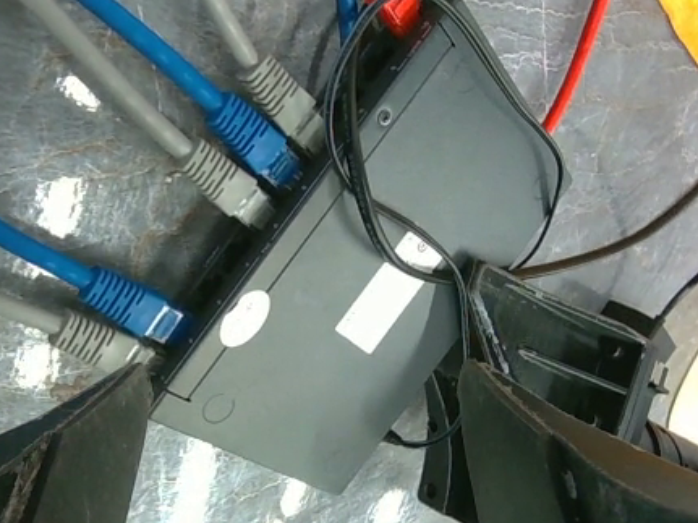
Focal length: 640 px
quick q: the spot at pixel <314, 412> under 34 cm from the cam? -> Yes.
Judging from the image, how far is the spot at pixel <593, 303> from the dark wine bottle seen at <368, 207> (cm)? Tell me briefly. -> I can't see the dark wine bottle here.
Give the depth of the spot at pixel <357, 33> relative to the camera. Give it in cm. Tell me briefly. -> Roughly 18.1 cm.
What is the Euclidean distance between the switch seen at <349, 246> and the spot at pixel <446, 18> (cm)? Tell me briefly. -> That's roughly 7.4 cm.
